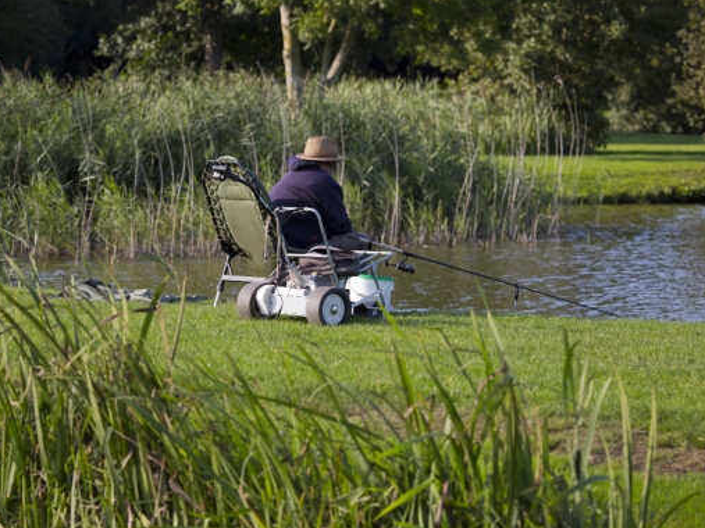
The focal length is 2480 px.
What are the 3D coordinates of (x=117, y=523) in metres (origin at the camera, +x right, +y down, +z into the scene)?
(-0.67, 0.73, 7.04)

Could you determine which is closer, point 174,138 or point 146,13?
point 174,138

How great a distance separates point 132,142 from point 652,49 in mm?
41871

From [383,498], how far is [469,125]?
1093 inches

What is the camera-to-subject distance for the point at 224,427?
673 cm

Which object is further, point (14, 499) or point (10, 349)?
point (10, 349)

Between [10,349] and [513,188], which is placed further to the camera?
[513,188]

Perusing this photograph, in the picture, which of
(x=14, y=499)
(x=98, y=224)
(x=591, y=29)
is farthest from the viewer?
(x=591, y=29)

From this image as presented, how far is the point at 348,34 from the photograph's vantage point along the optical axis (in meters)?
49.9

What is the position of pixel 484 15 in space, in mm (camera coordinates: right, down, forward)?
(2529, -4752, 47528)

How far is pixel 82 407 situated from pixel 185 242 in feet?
75.7

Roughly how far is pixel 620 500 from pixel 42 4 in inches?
2748

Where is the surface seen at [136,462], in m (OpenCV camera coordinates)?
(-0.60, 0.55, 6.94)

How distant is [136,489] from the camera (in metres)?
6.90

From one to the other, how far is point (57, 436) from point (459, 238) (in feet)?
86.3

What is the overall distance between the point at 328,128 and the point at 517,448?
27.1 meters

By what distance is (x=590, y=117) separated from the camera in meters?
66.7

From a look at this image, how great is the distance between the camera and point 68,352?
7032 mm

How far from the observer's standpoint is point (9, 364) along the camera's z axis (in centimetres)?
753

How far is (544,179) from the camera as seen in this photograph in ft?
118

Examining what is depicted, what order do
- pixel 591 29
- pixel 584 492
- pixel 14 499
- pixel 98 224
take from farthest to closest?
pixel 591 29
pixel 98 224
pixel 14 499
pixel 584 492

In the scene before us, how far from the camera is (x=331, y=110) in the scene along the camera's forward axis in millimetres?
33282

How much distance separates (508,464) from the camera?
5.94m
